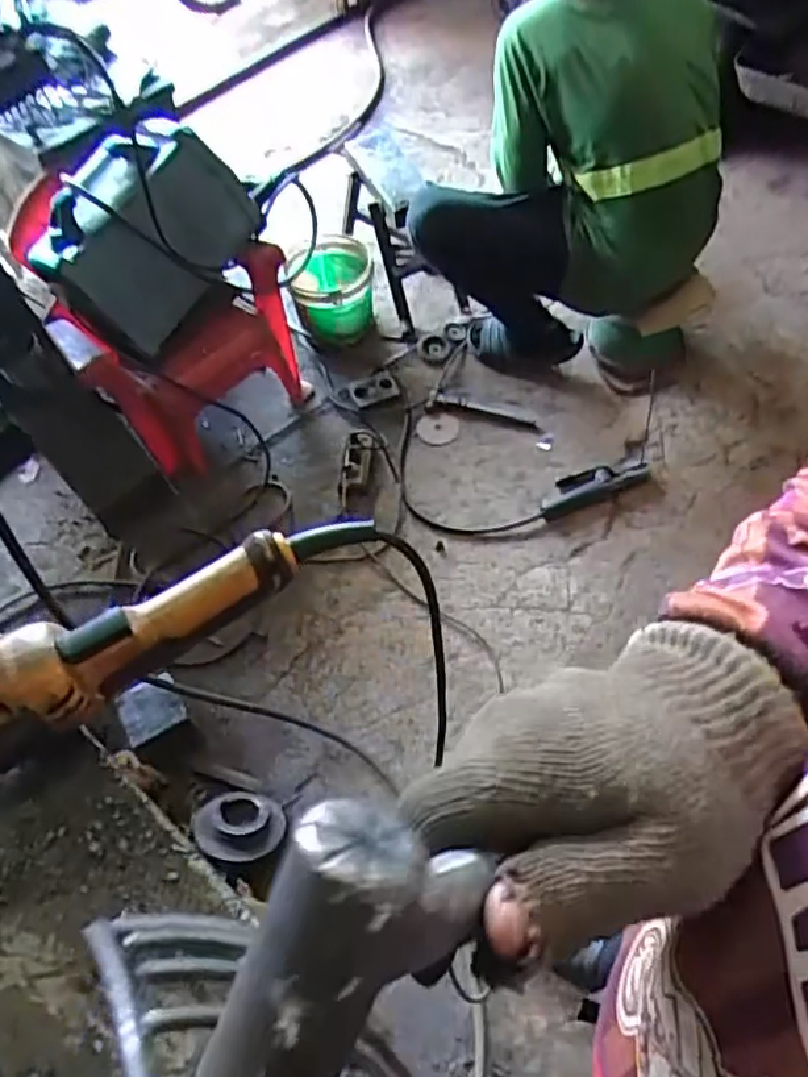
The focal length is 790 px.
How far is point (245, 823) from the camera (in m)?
1.23
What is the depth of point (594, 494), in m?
1.57
